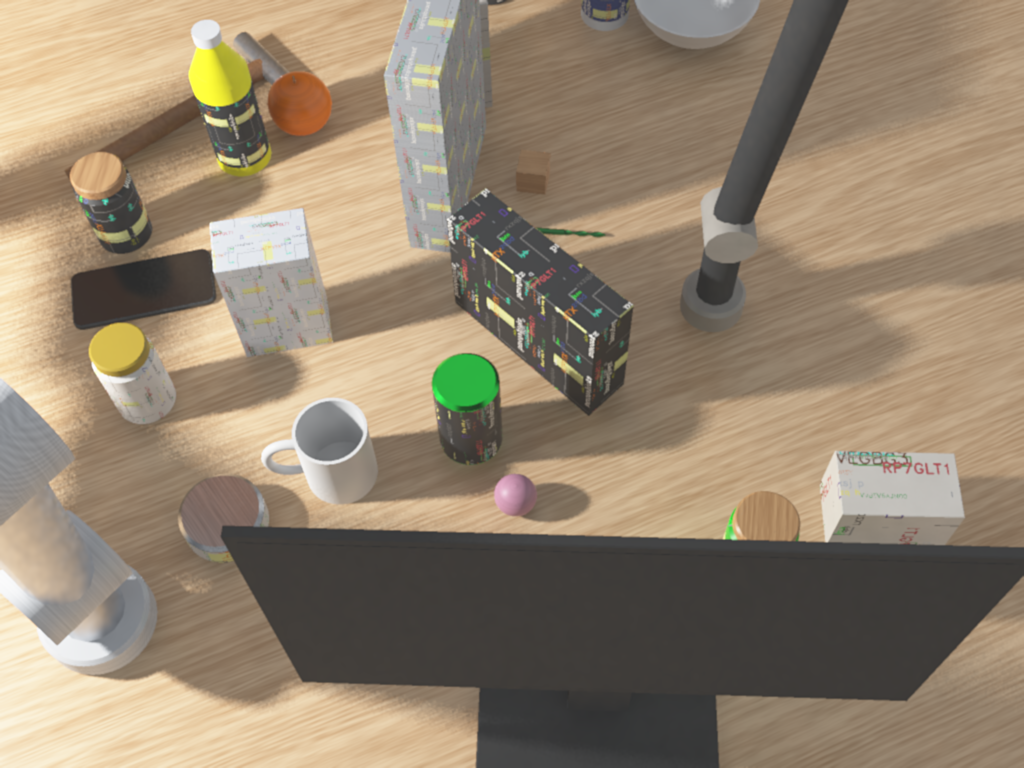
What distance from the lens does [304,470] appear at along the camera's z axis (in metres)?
1.22

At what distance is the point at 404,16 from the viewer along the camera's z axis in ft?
3.99

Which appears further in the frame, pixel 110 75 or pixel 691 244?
pixel 110 75

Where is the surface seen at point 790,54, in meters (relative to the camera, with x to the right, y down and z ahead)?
(0.230, -0.272, 1.014)

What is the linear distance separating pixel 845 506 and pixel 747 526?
138mm

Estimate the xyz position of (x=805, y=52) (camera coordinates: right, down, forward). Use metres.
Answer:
(0.240, -0.271, 1.005)

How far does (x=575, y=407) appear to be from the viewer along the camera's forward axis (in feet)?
4.29

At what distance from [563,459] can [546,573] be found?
1.523 ft

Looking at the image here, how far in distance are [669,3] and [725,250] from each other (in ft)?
1.70

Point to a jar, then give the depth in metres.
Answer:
[132, 373], 1.225 metres

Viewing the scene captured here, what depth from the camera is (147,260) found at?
1.40 meters

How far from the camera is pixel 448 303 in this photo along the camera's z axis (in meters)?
1.38

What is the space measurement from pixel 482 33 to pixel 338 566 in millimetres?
797

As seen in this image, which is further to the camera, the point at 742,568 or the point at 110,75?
the point at 110,75

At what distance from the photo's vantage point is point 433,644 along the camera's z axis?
0.95 metres

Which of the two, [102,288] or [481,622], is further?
[102,288]

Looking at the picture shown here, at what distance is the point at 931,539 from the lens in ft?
3.94

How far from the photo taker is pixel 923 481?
1.17 m

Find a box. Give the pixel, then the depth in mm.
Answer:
(539, 301), 1206 mm
